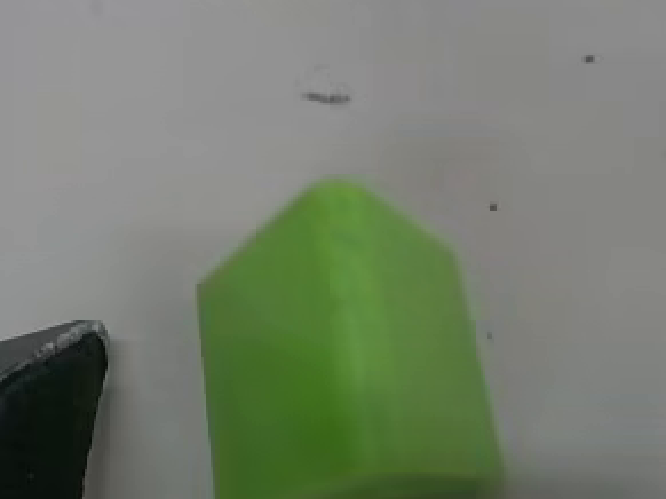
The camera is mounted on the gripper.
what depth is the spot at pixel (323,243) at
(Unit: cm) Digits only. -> 8.5
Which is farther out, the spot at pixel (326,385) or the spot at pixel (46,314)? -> spot at pixel (46,314)
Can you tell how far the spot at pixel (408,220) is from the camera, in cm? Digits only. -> 9.9
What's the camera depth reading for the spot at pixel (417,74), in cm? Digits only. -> 11.9
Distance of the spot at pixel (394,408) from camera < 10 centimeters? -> yes
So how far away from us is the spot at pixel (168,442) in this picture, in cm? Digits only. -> 9.9
